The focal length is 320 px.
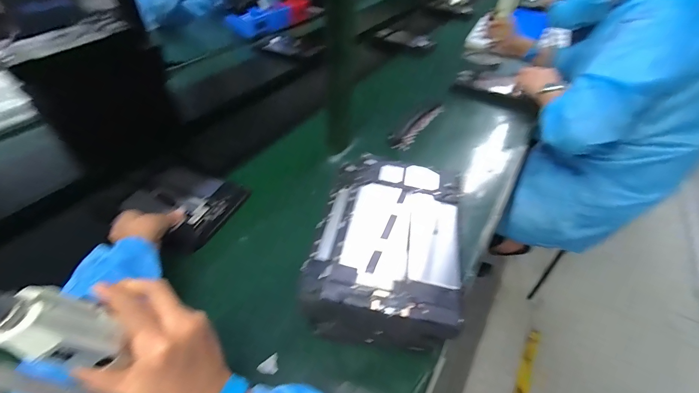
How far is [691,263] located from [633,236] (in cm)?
21.0

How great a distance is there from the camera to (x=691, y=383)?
3.323ft

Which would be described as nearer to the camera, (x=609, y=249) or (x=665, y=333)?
(x=665, y=333)

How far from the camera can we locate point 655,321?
115.8cm

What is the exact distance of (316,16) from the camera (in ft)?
4.131

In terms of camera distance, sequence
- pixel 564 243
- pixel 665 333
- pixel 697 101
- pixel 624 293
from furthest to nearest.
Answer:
pixel 624 293 → pixel 665 333 → pixel 564 243 → pixel 697 101

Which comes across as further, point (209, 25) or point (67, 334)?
point (209, 25)

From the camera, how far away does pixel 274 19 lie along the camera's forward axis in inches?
50.45

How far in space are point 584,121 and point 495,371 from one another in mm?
837

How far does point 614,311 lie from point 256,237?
1.433 metres

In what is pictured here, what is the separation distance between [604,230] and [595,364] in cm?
73.6

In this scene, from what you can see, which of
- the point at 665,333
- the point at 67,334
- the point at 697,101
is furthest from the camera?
the point at 665,333

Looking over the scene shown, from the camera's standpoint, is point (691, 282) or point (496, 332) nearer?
point (496, 332)

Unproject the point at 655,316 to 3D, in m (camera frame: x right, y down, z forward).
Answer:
(1.103, 0.431, 1.161)

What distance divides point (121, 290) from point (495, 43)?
3.867 feet

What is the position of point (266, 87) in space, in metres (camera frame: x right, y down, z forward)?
(-0.248, -0.326, 0.965)

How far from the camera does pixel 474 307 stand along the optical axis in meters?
1.294

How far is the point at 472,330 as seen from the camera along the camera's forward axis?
1266 mm

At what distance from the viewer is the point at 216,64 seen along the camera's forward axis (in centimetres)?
110.3

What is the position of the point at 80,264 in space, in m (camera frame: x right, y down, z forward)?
(-0.336, 0.085, 0.403)

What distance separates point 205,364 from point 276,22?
1.306 meters

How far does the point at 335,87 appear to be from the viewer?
0.794 m

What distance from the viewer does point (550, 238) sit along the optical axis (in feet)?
3.065
